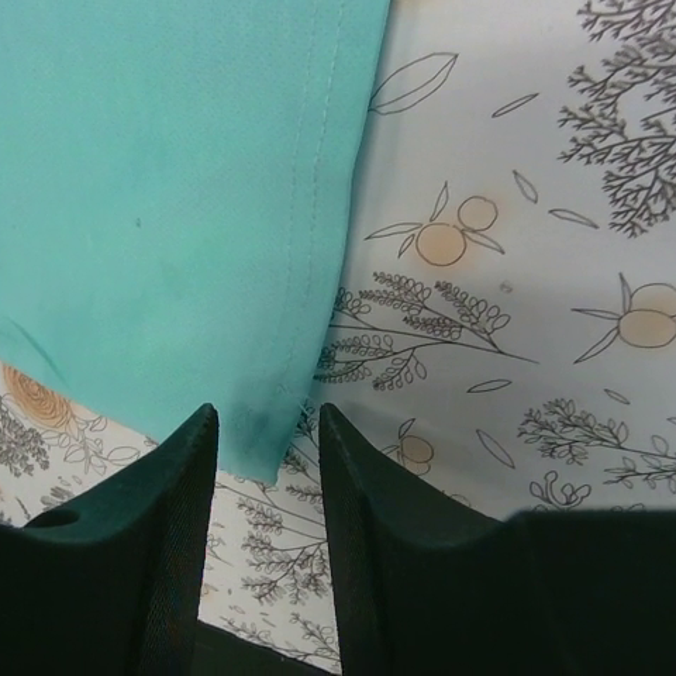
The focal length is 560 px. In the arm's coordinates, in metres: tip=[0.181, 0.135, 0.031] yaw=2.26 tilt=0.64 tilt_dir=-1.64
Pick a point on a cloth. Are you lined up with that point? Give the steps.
Cloth: at (97, 189)
Spot straight below the gripper: (299, 383)
Offset right in the picture: about -0.072 m
Offset up in the picture: about 0.051 m
Picture right, in the arm's axes = (cos(yaw), sin(yaw)) = (cos(2.26), sin(2.26)) = (-0.636, 0.772)
Picture up, in the arm's axes = (-sin(yaw), cos(yaw)) = (-0.772, -0.636)
Move = offset right * picture right + offset up * picture up = -0.072 * (-0.636, 0.772) + 0.051 * (-0.772, -0.636) = (0.006, -0.088) m
New position = tip + move = (0.181, 0.135) + (0.006, -0.088) = (0.187, 0.047) m
Length of the move = sqrt(0.006^2 + (-0.088)^2) = 0.088 m
Lined up (within 0.02 m)? 0.088 >= 0.02, so no
